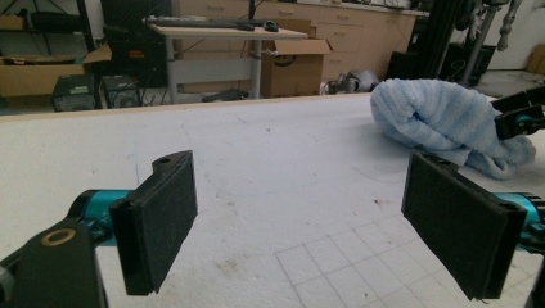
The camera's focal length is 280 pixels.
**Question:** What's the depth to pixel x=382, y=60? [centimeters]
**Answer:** Roughly 313.9 cm.

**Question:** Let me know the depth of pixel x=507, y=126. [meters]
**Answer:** Roughly 0.263 m.

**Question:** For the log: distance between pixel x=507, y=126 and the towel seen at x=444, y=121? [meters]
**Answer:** Roughly 0.055 m.

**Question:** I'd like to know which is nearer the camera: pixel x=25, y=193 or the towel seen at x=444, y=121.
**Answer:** Pixel x=25, y=193.

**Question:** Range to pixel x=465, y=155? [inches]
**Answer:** Roughly 11.1 in.

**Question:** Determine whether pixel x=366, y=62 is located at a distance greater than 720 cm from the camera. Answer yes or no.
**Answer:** No.

